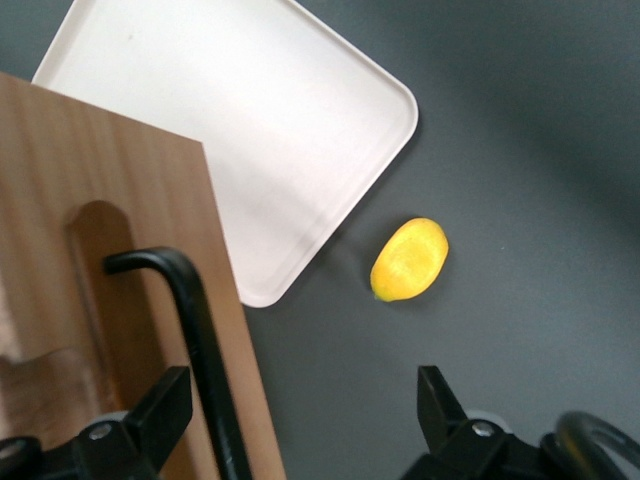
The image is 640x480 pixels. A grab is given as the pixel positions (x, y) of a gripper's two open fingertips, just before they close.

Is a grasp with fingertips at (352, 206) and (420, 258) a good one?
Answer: No

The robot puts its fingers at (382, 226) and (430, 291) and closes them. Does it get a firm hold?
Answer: Yes

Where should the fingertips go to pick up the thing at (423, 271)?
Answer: [[375, 239], [440, 283]]

